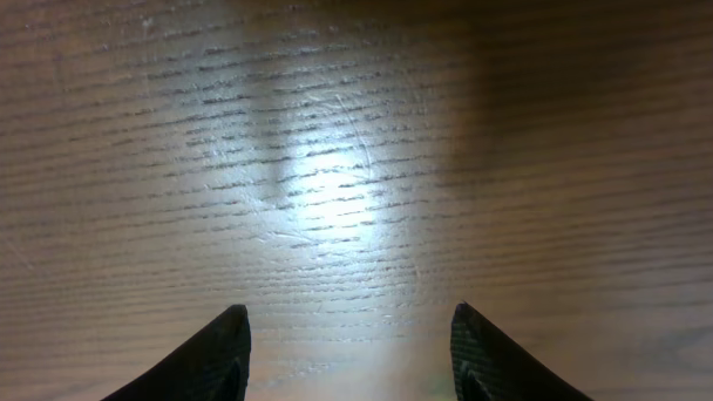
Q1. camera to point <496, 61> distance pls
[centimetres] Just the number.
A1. 8.9

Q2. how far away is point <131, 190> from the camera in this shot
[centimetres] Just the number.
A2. 10.7

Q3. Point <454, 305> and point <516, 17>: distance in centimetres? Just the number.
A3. 10.1

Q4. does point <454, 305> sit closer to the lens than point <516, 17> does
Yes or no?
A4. No.

